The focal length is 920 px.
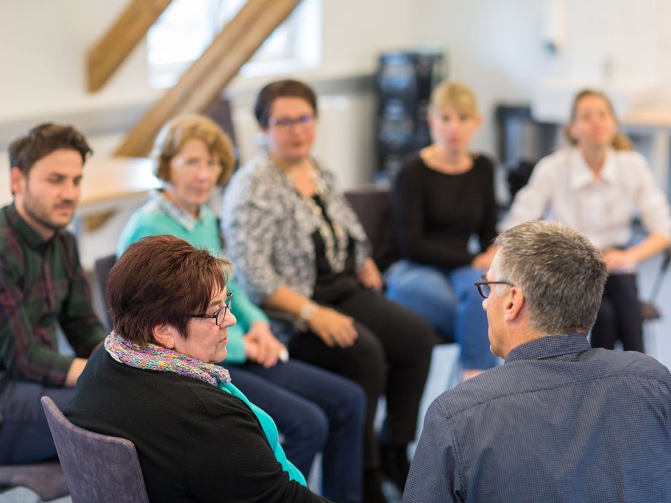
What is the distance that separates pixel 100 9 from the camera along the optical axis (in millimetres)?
4887

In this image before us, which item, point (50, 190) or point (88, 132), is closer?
point (50, 190)

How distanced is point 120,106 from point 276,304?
2.61 metres

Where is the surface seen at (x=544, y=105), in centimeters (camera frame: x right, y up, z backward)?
(140, 98, -617)

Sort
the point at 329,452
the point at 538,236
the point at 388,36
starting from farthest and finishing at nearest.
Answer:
1. the point at 388,36
2. the point at 329,452
3. the point at 538,236

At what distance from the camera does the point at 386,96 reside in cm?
689

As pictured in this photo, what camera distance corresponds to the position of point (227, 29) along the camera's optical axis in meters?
4.66

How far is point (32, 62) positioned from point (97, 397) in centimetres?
342

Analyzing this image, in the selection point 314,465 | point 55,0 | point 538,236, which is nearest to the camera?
point 538,236

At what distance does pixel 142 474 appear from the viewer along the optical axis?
1.49 meters

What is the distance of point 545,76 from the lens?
6.74 metres

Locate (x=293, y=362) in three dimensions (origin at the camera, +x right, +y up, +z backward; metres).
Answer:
(-0.12, -0.32, -2.66)

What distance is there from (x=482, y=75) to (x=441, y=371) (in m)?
3.65

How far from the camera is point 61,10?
184 inches

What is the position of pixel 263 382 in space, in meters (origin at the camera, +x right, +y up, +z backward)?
(-0.20, -0.35, -2.47)

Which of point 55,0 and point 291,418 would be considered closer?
point 291,418

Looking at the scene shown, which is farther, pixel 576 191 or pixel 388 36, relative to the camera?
pixel 388 36

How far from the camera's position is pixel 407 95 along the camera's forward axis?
6.78 metres

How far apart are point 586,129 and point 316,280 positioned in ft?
4.14

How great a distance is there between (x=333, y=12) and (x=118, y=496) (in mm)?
5651

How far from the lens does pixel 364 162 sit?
23.7 feet

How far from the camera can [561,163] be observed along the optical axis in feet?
11.7

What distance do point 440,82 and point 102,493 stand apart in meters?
5.63
